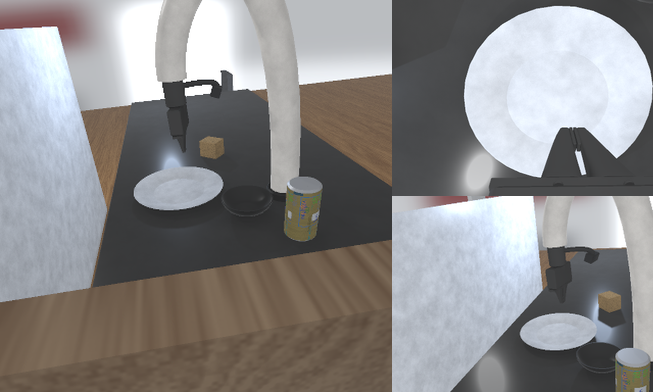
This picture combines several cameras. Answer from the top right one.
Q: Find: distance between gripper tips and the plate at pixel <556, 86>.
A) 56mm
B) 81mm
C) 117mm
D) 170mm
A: C
